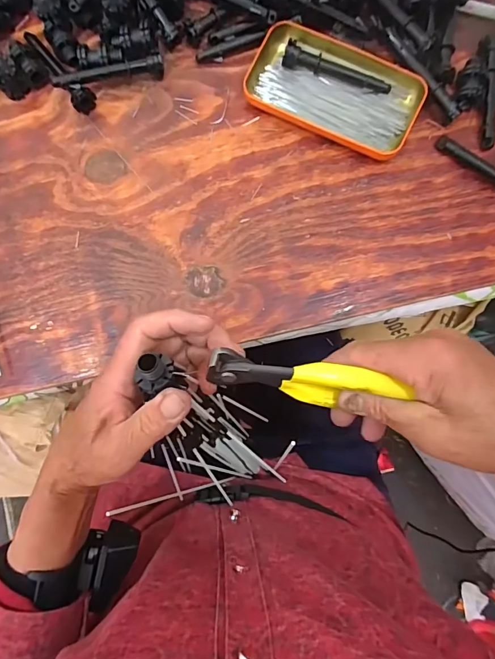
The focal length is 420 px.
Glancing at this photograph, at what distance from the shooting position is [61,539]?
0.295 metres

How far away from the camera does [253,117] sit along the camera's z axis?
37.8cm

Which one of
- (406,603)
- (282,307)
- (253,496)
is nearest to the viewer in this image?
(406,603)

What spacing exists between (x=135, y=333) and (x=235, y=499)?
240mm

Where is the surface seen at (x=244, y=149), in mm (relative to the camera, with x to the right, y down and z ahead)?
(-3, -160, 376)

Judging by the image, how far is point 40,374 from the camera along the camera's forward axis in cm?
35.5

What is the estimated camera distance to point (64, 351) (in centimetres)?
35.8

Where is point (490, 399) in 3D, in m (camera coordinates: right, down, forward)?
(0.127, 0.037, 0.221)

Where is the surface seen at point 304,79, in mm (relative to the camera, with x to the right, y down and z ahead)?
(51, -225, 383)

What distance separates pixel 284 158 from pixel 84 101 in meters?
0.185

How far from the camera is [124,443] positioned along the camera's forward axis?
25.0cm

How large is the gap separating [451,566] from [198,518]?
88.9cm

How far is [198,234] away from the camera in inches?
14.45

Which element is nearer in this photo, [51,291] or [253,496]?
[51,291]

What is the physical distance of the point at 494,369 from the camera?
0.740ft

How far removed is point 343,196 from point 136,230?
18.3 centimetres

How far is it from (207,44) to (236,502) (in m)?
0.430

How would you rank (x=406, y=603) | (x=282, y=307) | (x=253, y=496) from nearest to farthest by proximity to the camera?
(x=406, y=603), (x=282, y=307), (x=253, y=496)

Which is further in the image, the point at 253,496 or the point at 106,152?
the point at 253,496

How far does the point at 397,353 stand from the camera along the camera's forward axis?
0.243m

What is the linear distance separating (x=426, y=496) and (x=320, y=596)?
0.865 meters

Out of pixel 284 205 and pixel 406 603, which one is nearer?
pixel 406 603

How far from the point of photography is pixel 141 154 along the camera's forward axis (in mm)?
377
